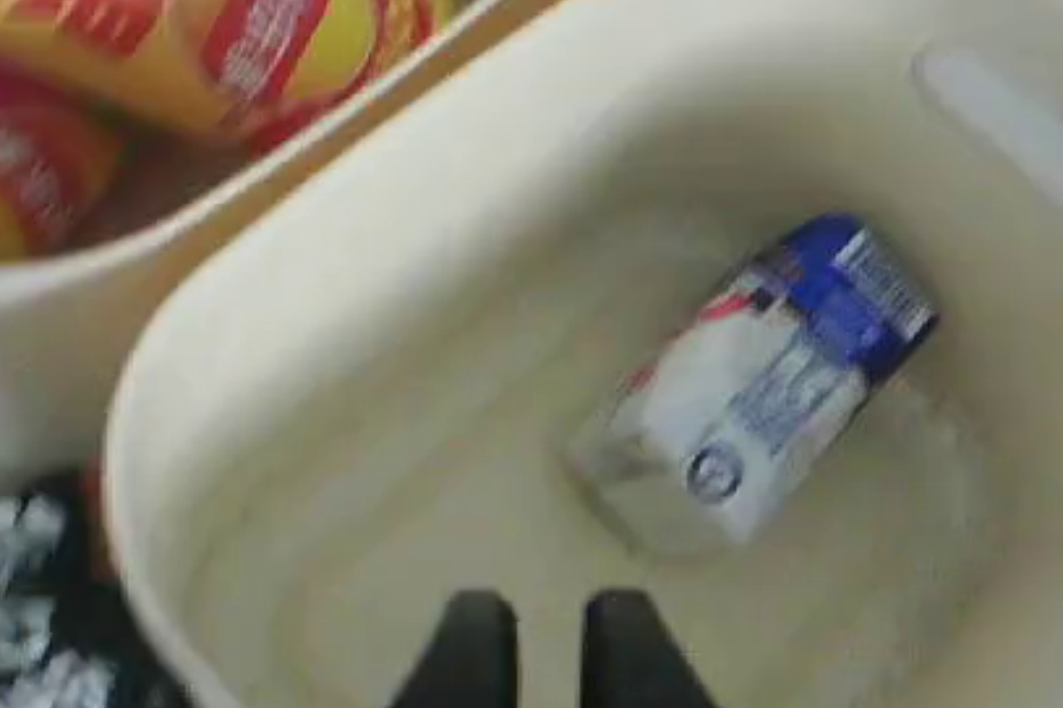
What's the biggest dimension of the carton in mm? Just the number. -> 108
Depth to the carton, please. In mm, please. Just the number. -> 327
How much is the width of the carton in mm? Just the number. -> 47
